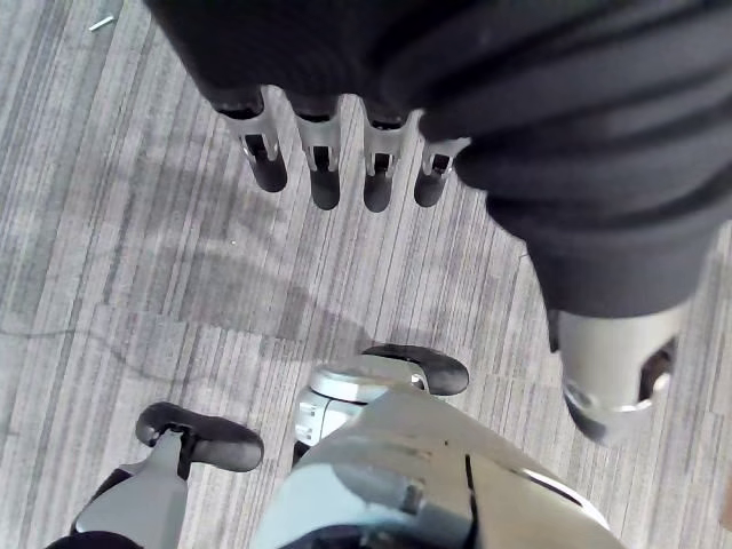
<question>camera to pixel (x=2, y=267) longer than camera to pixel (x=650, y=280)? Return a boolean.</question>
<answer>true</answer>
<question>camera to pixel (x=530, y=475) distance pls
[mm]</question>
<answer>129</answer>
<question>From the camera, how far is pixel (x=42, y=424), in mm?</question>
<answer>519</answer>
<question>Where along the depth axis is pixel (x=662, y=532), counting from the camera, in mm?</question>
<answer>718</answer>
